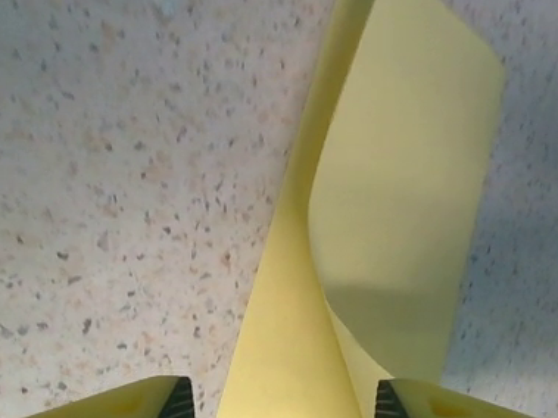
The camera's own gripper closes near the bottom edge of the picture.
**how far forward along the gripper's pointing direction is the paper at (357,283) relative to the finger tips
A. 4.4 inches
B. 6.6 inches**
A

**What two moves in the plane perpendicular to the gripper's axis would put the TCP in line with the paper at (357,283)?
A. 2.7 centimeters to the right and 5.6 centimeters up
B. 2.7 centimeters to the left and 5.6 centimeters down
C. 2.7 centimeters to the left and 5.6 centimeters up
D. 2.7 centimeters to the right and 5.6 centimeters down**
D

